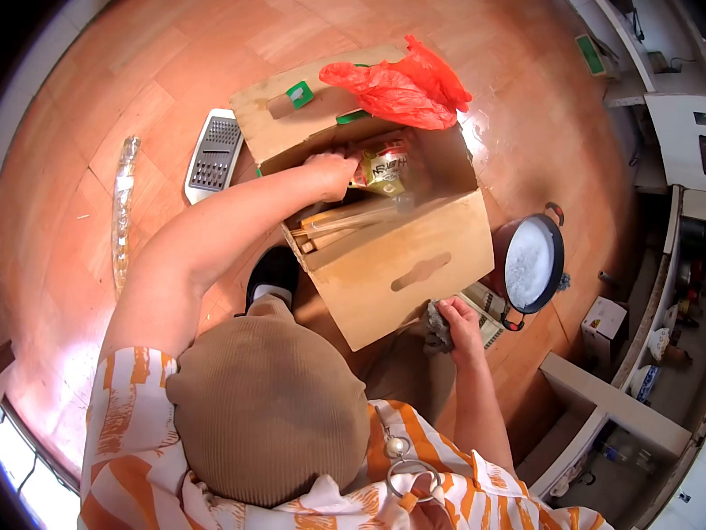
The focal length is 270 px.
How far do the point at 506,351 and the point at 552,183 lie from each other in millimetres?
541

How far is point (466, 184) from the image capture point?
41.5 cm

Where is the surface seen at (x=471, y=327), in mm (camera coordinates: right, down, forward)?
(180, 94, 376)

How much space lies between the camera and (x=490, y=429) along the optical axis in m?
0.30

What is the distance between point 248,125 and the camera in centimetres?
33.7

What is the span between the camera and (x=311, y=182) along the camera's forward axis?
307 mm

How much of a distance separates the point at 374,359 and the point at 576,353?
96.2 centimetres

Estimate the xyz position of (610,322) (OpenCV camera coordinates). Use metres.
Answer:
(1.022, 0.213, 0.691)

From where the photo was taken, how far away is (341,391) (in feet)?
0.48

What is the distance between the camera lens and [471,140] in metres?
0.56

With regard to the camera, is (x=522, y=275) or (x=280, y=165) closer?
(x=280, y=165)

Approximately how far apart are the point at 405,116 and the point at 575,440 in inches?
37.45

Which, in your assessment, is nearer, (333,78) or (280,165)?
(333,78)

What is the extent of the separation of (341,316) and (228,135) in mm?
394

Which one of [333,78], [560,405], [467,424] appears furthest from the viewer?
[560,405]

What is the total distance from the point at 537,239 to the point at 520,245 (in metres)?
0.07

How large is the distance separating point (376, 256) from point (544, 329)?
29.01 inches

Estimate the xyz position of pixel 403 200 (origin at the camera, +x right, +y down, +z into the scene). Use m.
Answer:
(0.090, -0.119, 0.483)

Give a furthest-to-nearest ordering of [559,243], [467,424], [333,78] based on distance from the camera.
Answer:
[559,243]
[467,424]
[333,78]

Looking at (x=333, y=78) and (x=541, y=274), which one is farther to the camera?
(x=541, y=274)

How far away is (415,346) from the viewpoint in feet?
1.55

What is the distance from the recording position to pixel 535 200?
0.63 meters

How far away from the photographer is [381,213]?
1.593 feet
